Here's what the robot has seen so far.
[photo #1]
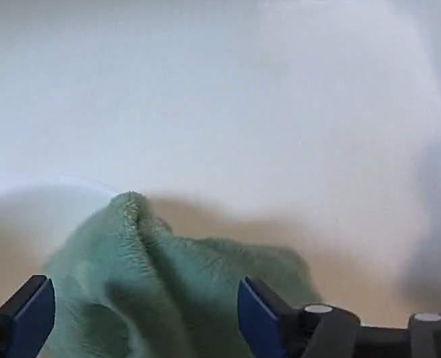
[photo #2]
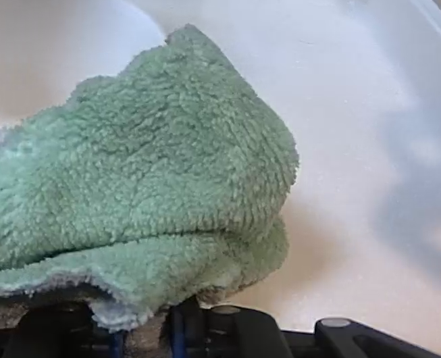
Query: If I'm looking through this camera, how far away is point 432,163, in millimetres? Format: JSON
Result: {"result_mm": 268}
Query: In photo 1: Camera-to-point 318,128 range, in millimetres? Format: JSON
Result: {"result_mm": 347}
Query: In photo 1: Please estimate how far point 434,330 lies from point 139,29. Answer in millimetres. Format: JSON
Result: {"result_mm": 408}
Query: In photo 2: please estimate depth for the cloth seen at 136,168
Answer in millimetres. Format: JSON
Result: {"result_mm": 113}
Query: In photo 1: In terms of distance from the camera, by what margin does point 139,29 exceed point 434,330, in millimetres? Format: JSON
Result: {"result_mm": 357}
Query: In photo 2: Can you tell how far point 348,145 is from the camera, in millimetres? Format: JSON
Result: {"result_mm": 267}
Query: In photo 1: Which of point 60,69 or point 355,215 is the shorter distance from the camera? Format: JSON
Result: {"result": "point 355,215"}
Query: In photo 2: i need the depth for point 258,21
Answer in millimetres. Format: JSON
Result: {"result_mm": 361}
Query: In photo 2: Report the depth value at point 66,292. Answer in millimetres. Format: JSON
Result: {"result_mm": 101}
